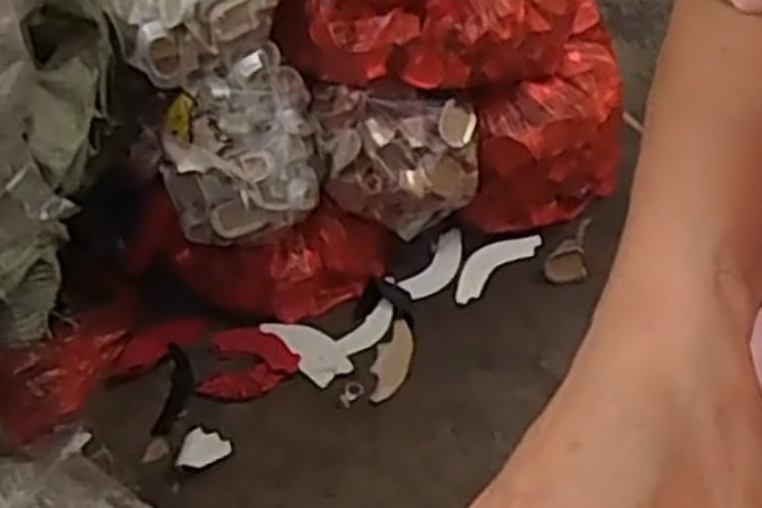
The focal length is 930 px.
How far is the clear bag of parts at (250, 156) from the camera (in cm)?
104.2
